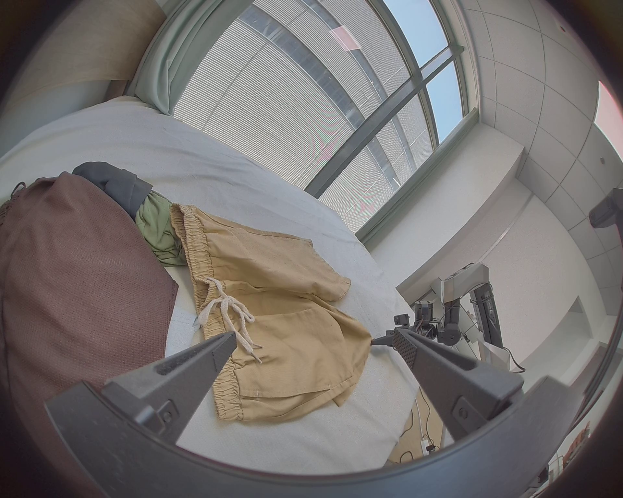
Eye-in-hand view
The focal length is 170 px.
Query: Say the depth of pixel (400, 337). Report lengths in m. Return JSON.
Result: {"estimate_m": 0.085}
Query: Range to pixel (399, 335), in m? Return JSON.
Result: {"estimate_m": 0.086}
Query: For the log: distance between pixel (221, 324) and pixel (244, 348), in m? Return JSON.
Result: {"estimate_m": 0.044}
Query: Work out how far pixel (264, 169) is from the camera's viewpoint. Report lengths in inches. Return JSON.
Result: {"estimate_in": 41.2}
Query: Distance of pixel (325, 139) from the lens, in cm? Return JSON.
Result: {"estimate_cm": 127.7}
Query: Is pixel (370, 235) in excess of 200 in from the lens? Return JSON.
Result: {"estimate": false}
